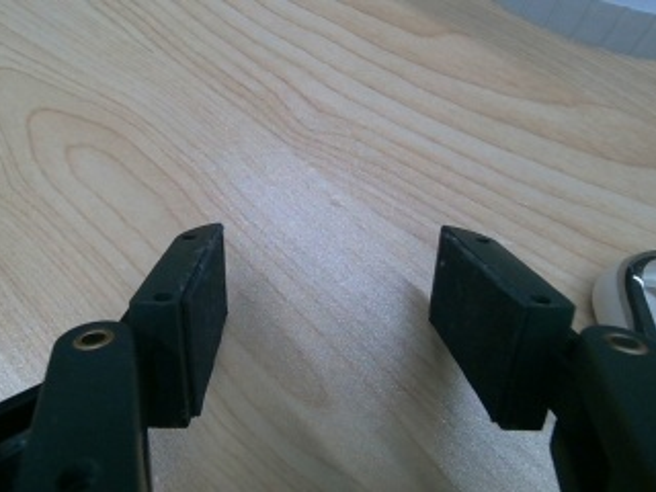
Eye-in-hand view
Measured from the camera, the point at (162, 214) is twelve centimetres away.
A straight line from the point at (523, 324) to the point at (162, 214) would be nine centimetres long.
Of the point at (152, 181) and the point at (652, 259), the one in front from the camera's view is the point at (652, 259).
